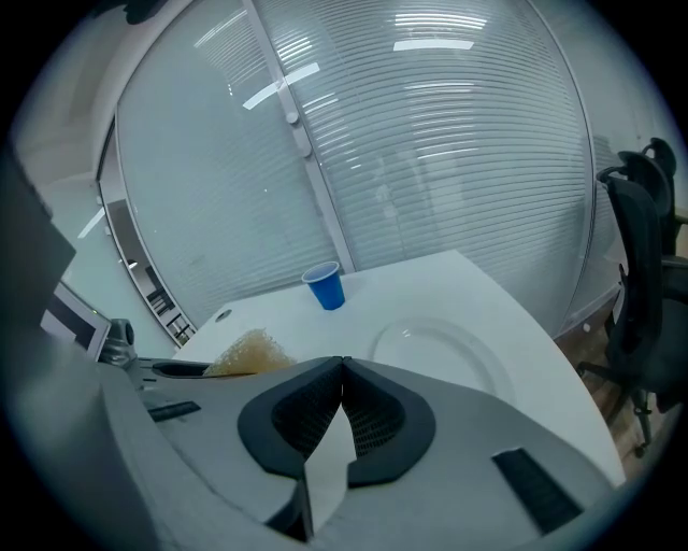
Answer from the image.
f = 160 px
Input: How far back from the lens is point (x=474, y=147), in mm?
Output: 291 millimeters
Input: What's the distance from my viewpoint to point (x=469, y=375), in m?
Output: 0.119 meters
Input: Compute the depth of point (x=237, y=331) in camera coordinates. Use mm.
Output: 342 millimeters
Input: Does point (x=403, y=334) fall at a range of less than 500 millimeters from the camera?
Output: yes
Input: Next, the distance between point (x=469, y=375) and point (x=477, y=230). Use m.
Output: 0.447 meters
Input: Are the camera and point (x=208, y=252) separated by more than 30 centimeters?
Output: yes
